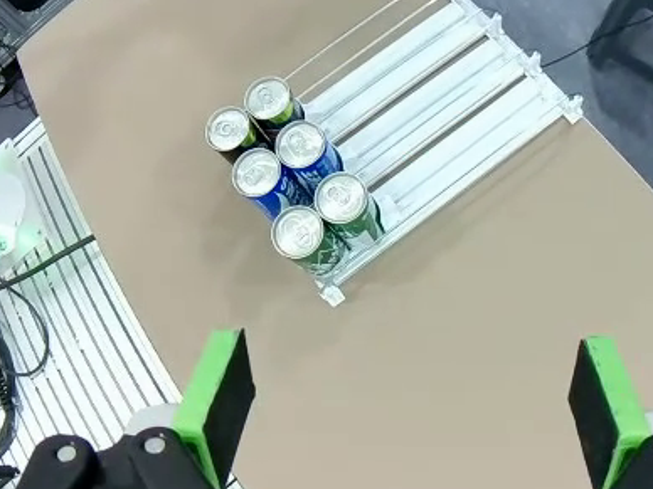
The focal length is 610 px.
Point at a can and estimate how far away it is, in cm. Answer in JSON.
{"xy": [303, 239], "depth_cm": 56.7}
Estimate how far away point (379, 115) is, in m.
0.751
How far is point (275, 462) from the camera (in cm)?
63.4
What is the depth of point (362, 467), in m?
0.622
